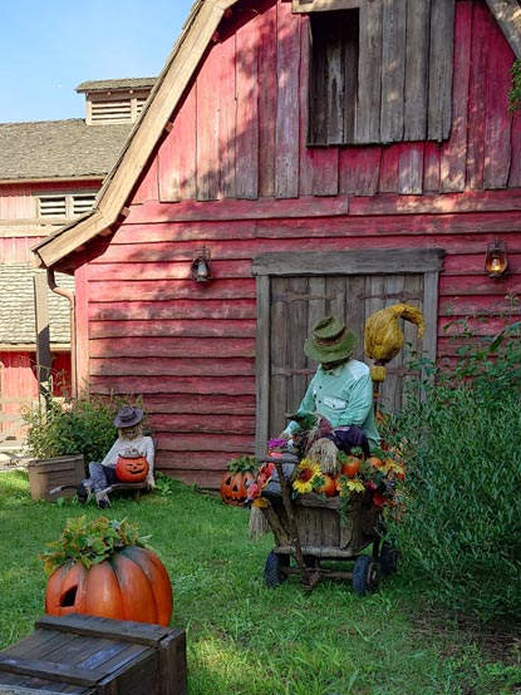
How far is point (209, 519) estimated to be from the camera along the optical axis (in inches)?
292

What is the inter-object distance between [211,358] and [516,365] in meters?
3.97

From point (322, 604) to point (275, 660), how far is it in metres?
0.95

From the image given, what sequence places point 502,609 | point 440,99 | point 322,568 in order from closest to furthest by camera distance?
point 502,609
point 322,568
point 440,99

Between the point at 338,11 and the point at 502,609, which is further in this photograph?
the point at 338,11

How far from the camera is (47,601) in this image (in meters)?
4.00

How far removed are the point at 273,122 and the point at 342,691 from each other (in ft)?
22.0

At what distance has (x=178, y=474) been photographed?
29.6 ft

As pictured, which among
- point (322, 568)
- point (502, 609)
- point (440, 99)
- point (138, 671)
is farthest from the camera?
point (440, 99)

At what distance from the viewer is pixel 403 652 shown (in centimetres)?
371

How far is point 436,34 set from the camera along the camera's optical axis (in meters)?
7.94

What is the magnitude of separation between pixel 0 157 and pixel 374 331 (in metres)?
17.2

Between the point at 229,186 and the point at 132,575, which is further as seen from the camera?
the point at 229,186

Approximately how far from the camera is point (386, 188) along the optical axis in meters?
8.25

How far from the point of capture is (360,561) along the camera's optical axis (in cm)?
464

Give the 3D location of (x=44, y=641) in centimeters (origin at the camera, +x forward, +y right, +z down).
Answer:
(307, -92, 125)

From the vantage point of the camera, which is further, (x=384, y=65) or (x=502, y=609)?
(x=384, y=65)

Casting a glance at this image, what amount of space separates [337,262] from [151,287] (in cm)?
239

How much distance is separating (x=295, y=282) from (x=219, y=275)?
3.15 ft

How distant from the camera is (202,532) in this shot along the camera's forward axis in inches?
269

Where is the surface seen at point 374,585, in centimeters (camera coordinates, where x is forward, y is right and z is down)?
(475, 75, 157)

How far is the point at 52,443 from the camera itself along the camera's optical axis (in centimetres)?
880

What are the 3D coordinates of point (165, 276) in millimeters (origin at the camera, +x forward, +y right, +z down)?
(8962, -1195, -888)
